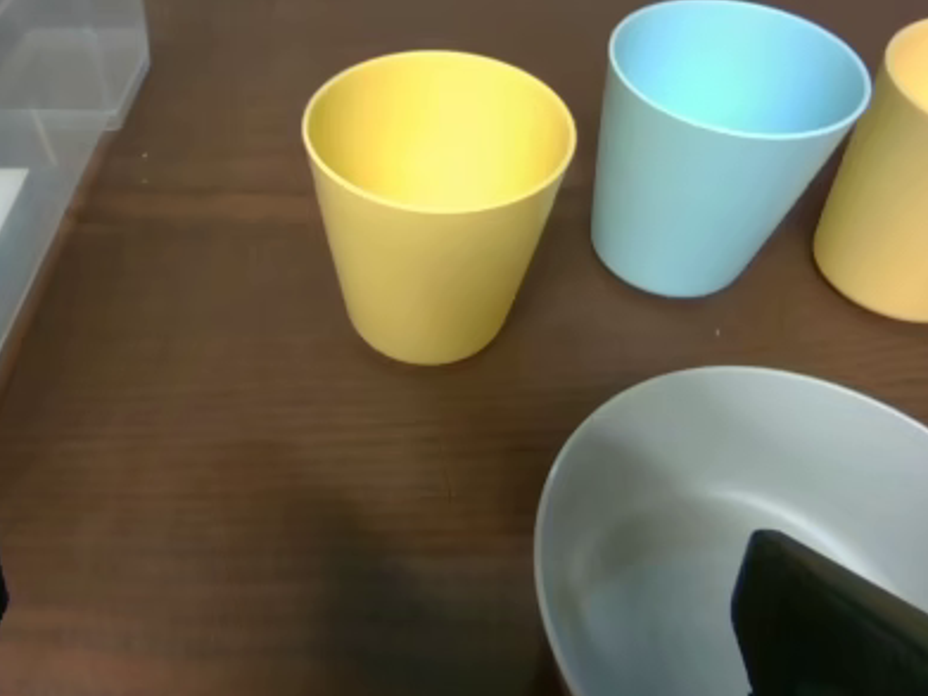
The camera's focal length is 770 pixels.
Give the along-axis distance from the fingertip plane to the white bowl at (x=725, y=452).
4.3 inches

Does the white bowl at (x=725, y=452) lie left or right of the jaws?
Right

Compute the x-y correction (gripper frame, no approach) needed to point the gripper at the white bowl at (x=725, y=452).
Right by 4.1 inches, then down by 2.2 inches

